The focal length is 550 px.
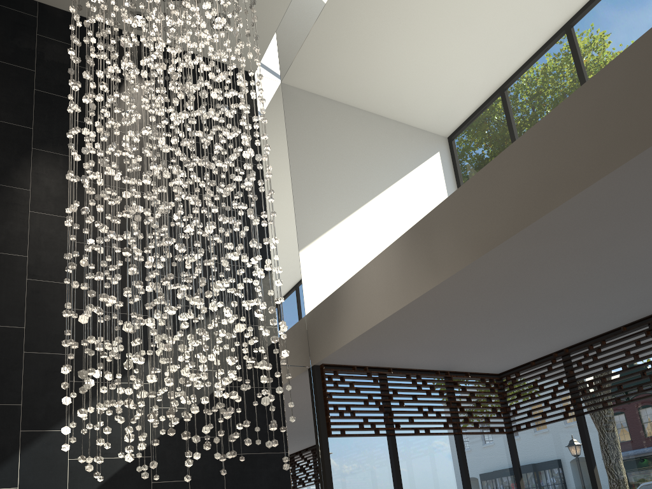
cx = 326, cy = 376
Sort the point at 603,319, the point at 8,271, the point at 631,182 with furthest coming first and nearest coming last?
the point at 603,319
the point at 8,271
the point at 631,182

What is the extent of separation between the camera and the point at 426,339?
452 cm

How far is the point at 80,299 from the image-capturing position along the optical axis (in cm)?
411

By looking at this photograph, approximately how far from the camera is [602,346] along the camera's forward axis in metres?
4.91

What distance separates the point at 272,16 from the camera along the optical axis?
5029mm

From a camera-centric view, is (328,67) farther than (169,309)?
Yes

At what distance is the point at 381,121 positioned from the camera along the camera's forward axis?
6371 mm

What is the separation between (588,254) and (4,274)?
12.8 ft

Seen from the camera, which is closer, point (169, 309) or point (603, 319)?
point (169, 309)

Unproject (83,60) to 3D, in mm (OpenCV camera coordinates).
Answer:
(-2080, -2703, 4702)

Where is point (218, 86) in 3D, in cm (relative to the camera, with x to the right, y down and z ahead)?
(-105, -282, 534)

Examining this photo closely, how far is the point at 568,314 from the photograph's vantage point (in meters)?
4.32

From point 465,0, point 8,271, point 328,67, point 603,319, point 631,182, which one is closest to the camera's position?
point 631,182

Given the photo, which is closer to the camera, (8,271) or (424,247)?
(424,247)

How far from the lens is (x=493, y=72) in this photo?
19.6ft

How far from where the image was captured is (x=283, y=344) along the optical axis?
4868 mm

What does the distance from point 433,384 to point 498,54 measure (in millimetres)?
3511

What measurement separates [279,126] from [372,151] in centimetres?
115

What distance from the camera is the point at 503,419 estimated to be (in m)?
5.86

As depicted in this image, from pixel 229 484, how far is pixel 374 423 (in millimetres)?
1436

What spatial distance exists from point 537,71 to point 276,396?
174 inches

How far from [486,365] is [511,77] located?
3234 millimetres

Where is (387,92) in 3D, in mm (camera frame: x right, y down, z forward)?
(679, -3137, 6070)
